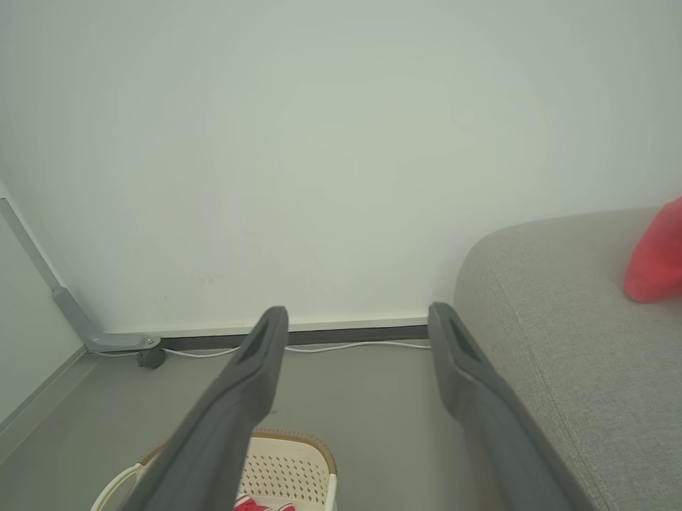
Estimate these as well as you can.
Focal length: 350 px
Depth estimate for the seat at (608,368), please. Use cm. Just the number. 25.3
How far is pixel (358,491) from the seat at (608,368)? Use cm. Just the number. 44.7
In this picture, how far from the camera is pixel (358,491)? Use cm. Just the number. 53.5
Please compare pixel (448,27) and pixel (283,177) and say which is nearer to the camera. pixel (448,27)
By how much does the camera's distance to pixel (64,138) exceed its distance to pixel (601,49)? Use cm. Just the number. 18.7
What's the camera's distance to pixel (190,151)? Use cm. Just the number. 70.5
